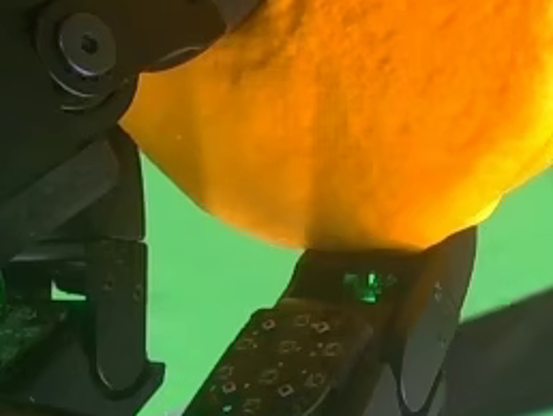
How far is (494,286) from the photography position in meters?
0.513

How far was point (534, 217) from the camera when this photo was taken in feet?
1.419

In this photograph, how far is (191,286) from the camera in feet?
1.314

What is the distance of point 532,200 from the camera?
412 mm

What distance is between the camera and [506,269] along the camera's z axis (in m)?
0.490
